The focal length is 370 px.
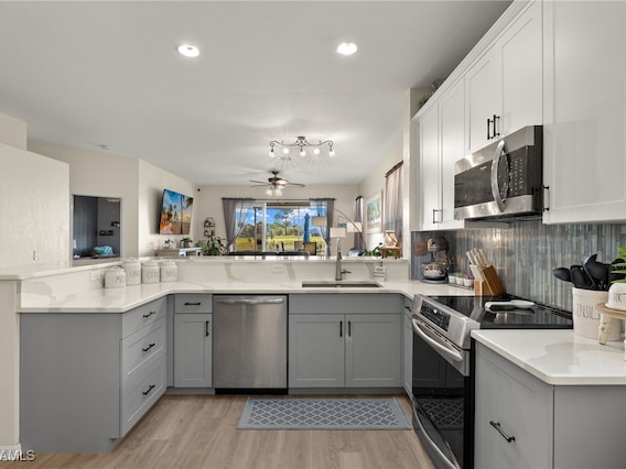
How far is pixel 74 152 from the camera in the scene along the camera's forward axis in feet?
18.9

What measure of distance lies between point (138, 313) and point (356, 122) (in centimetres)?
313

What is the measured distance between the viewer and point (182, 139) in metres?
5.15

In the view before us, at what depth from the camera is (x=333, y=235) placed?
13.3ft

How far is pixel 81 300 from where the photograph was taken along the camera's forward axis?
2.42 m

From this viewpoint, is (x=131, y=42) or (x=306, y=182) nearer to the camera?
(x=131, y=42)

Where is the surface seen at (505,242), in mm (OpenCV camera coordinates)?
(1271, 55, 2478)

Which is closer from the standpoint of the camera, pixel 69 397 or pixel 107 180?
pixel 69 397

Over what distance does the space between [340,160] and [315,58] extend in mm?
3716

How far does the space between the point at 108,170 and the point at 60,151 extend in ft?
2.26

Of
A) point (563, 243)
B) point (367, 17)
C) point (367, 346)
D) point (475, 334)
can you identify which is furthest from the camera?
point (367, 346)

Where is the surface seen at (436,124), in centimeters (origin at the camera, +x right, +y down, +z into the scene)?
(95, -84, 287)

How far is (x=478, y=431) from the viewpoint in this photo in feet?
5.08

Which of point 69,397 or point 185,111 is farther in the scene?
point 185,111

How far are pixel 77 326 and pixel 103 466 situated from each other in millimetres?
781

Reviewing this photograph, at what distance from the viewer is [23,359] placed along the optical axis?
7.14 feet

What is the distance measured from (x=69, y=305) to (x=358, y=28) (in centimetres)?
247

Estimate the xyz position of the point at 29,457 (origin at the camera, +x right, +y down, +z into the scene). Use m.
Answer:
(-1.62, 1.27, 2.13)

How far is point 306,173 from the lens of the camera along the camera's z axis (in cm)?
788

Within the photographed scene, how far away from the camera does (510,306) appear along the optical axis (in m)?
1.98

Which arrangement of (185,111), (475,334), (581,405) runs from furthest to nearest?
(185,111) → (475,334) → (581,405)

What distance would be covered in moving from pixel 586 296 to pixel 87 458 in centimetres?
264

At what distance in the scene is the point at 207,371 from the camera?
2941 mm
